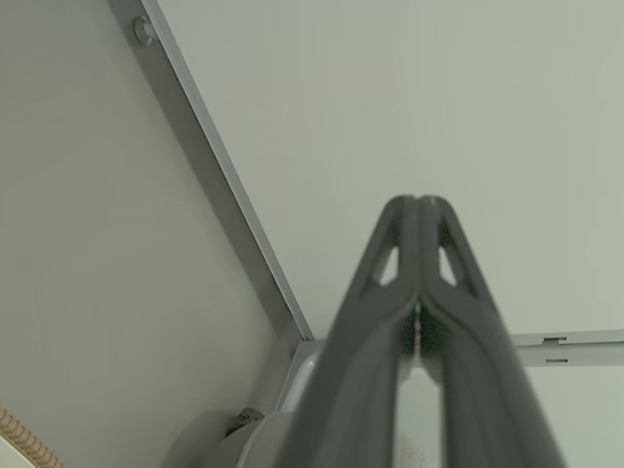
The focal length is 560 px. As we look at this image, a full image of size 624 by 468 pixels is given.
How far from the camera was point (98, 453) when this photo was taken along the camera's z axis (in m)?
0.64

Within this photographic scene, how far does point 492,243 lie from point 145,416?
470mm

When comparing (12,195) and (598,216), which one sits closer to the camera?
(12,195)

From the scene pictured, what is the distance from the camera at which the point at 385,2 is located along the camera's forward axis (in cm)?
56.4

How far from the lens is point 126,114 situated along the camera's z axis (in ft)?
2.29

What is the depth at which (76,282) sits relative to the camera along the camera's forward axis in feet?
2.04

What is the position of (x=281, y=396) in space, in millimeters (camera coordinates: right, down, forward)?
(-43, 253, 926)

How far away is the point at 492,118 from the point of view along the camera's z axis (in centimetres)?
61.5

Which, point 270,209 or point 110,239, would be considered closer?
point 110,239

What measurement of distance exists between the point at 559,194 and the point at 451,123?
16.4cm

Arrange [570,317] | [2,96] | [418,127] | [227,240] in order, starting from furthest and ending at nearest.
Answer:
[227,240]
[570,317]
[418,127]
[2,96]

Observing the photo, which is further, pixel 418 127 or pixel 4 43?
pixel 418 127

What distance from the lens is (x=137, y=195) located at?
0.71 metres

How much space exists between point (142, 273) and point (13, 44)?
28.2 cm

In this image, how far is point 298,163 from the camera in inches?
28.84

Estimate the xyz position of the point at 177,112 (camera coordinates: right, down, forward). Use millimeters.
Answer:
(-179, -164, 787)

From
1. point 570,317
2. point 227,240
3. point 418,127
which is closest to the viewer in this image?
point 418,127

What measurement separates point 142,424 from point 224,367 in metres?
0.17

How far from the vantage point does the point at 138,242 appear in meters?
0.70

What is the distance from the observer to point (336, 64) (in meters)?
0.63

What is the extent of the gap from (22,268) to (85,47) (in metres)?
0.25

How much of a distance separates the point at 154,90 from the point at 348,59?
27.2 cm

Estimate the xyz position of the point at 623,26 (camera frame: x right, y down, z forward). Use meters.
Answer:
(0.307, -0.204, 0.506)
